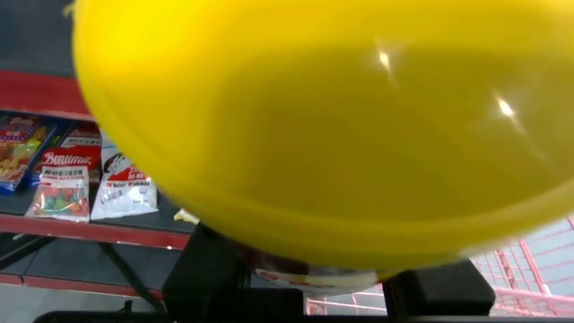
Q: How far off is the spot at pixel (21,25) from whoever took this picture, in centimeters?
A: About 32.9 centimeters.
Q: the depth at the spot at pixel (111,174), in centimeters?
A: About 64.6 centimeters.
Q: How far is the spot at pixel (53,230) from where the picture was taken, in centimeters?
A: About 63.5 centimeters.
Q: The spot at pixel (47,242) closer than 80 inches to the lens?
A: Yes.
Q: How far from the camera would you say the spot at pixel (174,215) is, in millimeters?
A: About 644 millimeters.
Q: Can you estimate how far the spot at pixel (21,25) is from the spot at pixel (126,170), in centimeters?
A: About 37.2 centimeters.
